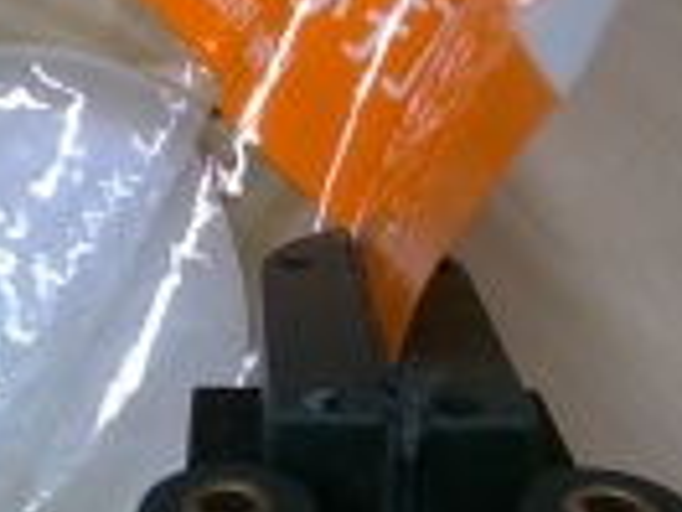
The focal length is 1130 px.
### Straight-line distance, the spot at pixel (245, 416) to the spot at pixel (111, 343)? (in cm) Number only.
4.0

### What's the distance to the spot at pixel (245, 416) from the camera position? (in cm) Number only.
9.0

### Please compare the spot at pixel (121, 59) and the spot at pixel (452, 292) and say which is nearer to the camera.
spot at pixel (452, 292)

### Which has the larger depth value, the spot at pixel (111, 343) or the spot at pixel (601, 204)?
spot at pixel (601, 204)

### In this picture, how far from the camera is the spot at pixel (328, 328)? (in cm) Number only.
8.9

